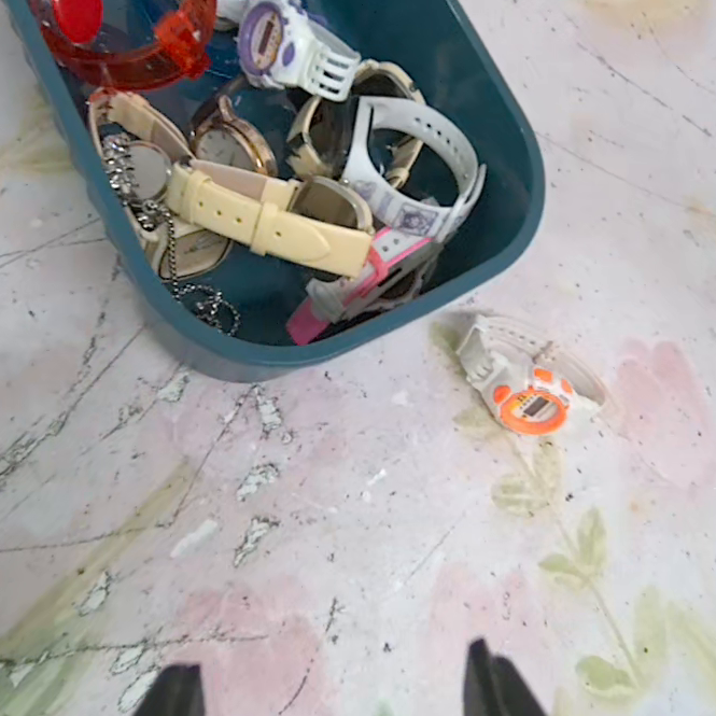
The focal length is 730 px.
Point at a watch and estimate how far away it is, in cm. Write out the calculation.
Location: (261, 210)
Edge pixels: (168, 182), (371, 238)
Size in pixels = sqrt((371 - 168)^2 + (238 - 182)^2) = 211 px
Actual size ≈ 7.1 cm
Distance = focal length * actual size / size in pixels = 730 * 7.1 / 211 = 24.6 cm
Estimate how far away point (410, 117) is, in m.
0.31
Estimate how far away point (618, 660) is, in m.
0.29
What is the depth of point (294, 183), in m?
0.27
